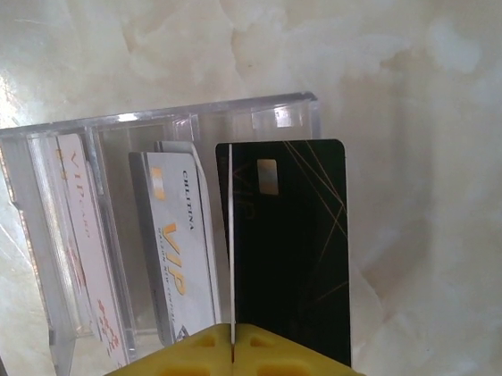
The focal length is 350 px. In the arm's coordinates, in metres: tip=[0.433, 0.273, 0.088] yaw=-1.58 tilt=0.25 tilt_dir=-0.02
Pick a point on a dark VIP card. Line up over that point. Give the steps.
Dark VIP card: pixel (288, 184)
Going straight down, the gripper lands at: (234, 313)
Error right in the picture ≈ 0.015 m
Error up in the picture ≈ 0.041 m
Picture right, in the arm's axes = (cos(yaw), sin(yaw)) = (cos(-1.58), sin(-1.58)) = (-0.009, -1.000)
Picture up, in the arm's axes = (-sin(yaw), cos(yaw)) = (1.000, -0.009)
Move = error right × picture right + error up × picture up = 0.015 × (-0.009, -1.000) + 0.041 × (1.000, -0.009) = (0.041, -0.015) m
New position = tip + move = (0.433, 0.273) + (0.041, -0.015) = (0.474, 0.258) m
Distance to move = √(0.041² + (-0.015)²) = 0.044 m
Lined up already (within 0.02 m)? 0.044 ≥ 0.02, so no
